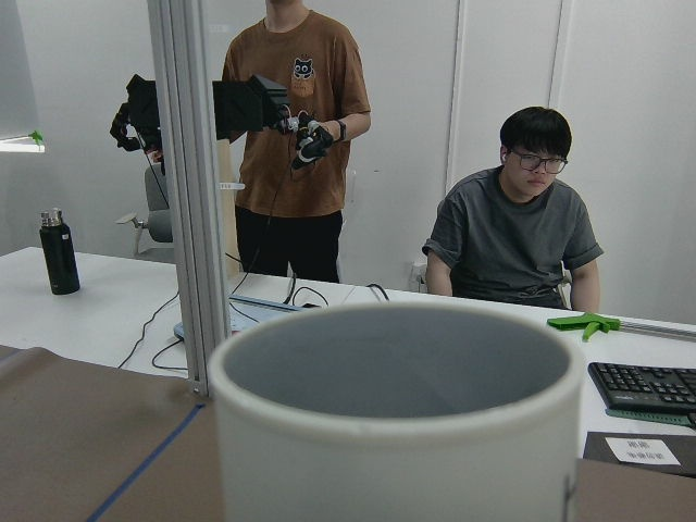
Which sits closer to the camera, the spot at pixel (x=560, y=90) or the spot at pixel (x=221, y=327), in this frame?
The spot at pixel (x=221, y=327) sits closer.
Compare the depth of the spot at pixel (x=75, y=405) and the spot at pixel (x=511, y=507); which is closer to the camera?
The spot at pixel (x=511, y=507) is the nearer one.
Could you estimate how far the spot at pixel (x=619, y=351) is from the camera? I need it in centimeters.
Close to 106.5 centimeters.
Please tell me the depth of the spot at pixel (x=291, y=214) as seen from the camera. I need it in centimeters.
The camera is 174.9 centimeters from the spot at pixel (x=291, y=214).
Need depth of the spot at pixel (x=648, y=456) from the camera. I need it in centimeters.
67.4 centimeters from the camera.
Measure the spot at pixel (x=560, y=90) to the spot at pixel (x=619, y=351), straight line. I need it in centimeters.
Roughly 150.9 centimeters.
